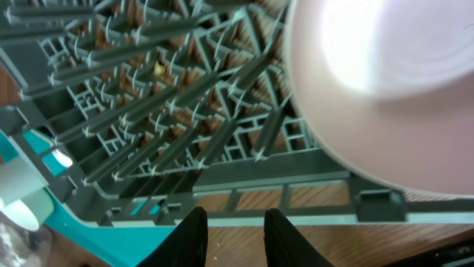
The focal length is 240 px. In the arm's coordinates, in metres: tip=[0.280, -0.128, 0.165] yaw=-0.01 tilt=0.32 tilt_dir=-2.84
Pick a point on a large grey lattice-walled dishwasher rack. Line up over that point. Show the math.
Large grey lattice-walled dishwasher rack: pixel (160, 104)
Where the gripper would land: (287, 86)
Offset right in the image ≈ -0.136 m
Offset up in the image ≈ -0.030 m
Image right, in the arm's axes = (cos(yaw), sin(yaw)) = (cos(-0.01), sin(-0.01)) = (1.000, -0.010)
Image up, in the arm's axes = (-sin(yaw), cos(yaw)) = (0.010, 1.000)
Move = offset right * image right + offset up * image up = -0.136 * (1.000, -0.010) + (-0.030) * (0.010, 1.000) = (-0.136, -0.029) m
New position = tip + move = (0.280, -0.128) + (-0.136, -0.029) = (0.144, -0.157) m
Distance to move = sqrt((-0.136)^2 + (-0.029)^2) = 0.139 m
Lined up before moving (within 0.02 m)? 0.139 >= 0.02, so no
